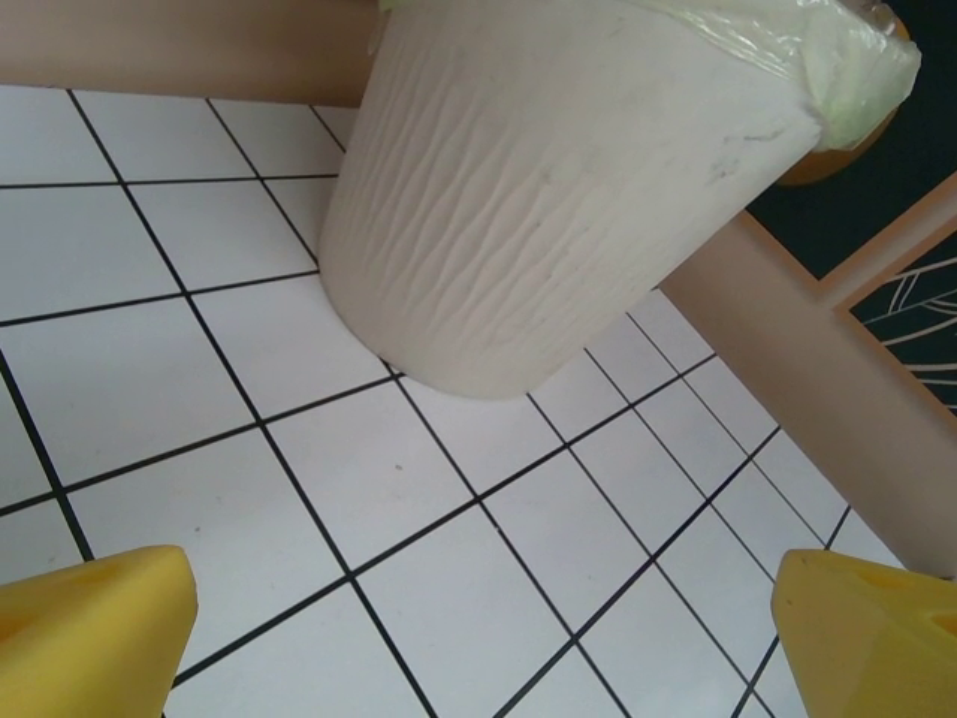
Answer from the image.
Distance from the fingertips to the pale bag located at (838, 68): 26.6 centimetres.
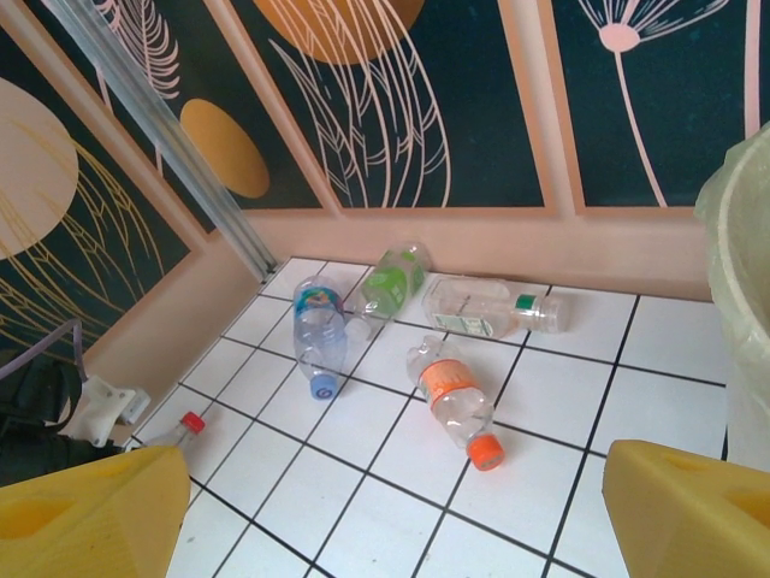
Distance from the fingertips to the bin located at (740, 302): 12.6 centimetres.
